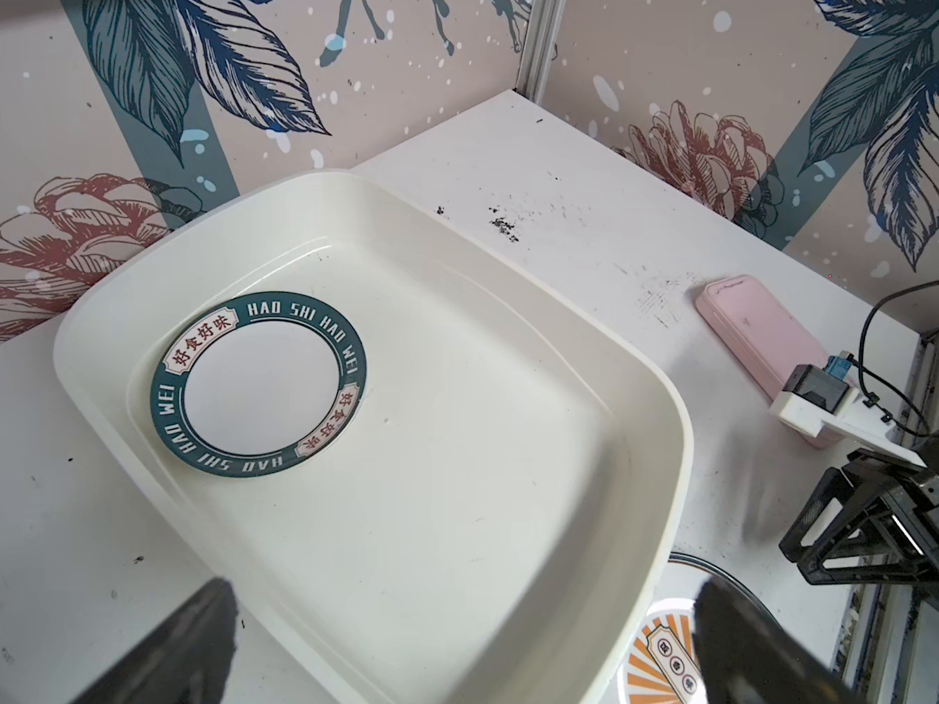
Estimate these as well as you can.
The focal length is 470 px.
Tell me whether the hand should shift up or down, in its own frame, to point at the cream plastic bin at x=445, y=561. down
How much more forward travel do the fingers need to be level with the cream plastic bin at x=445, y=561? about 198 mm
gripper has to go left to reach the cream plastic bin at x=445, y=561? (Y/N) Y
